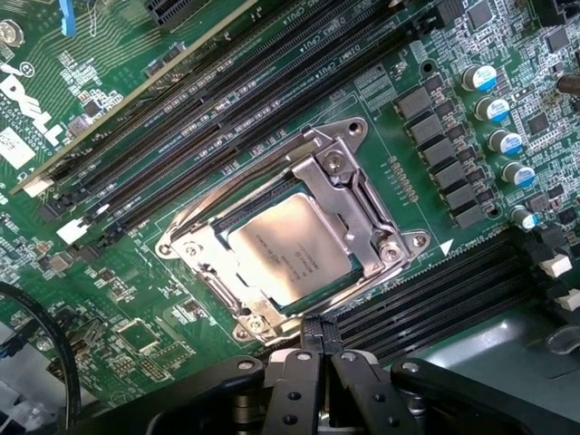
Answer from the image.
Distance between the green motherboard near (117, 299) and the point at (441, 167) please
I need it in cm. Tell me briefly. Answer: Going straight from the green motherboard near (117, 299) to the point at (441, 167) covers 15.3 cm.
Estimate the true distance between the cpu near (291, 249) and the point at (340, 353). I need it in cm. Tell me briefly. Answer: Between the cpu near (291, 249) and the point at (340, 353), the distance is 4.7 cm.
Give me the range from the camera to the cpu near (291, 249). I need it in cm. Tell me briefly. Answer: From the viewpoint of this photo, the cpu near (291, 249) is 14.4 cm away.
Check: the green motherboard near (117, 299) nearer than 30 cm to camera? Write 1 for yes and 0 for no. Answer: 1
